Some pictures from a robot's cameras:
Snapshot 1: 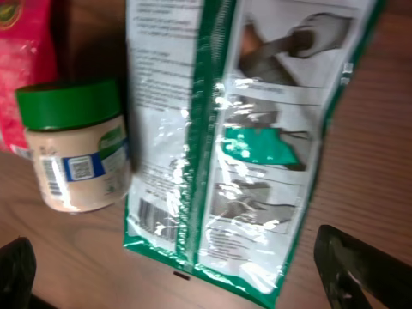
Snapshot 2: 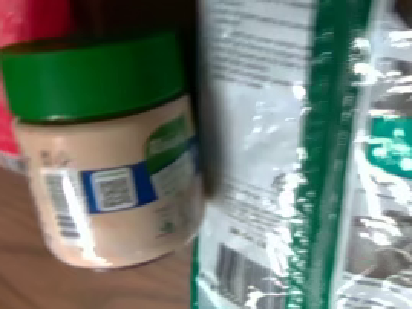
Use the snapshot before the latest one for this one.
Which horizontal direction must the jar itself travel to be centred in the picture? right
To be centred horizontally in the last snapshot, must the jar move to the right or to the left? right
